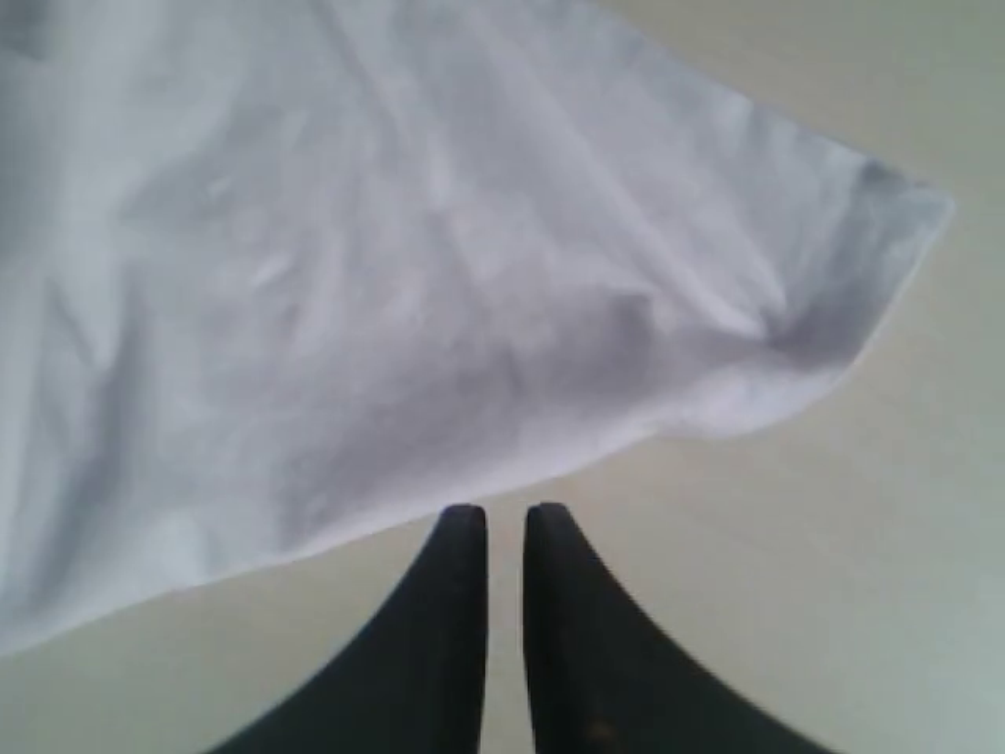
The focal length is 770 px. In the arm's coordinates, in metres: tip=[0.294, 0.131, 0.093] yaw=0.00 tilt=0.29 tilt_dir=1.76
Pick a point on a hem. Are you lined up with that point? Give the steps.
Hem: pixel (473, 473)
Where the gripper would land: (518, 434)
Gap right in the picture ≈ -0.013 m
Gap up in the picture ≈ -0.012 m
Picture right, in the arm's axes = (cos(yaw), sin(yaw)) = (cos(0.00), sin(0.00)) = (1.000, 0.000)
Picture up, in the arm's axes = (-sin(yaw), cos(yaw)) = (0.000, 1.000)
Move = gap right × picture right + gap up × picture up = -0.013 × (1.000, 0.000) + (-0.012) × (0.000, 1.000) = (-0.013, -0.012) m
Target = tip + move = (0.294, 0.131) + (-0.013, -0.012) = (0.281, 0.119) m
Distance to move = √((-0.013)² + (-0.012)²) = 0.018 m
Lined up (within 0.02 m)? 0.018 < 0.02, so yes
